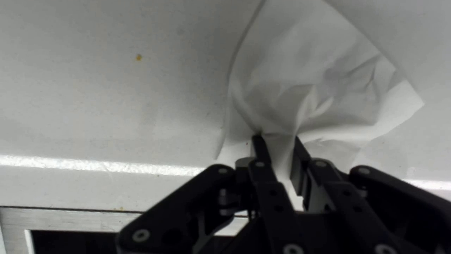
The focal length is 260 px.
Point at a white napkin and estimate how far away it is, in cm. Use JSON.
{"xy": [318, 89], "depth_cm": 16.2}
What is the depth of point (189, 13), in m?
0.144
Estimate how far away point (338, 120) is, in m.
0.168
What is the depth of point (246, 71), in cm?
15.5
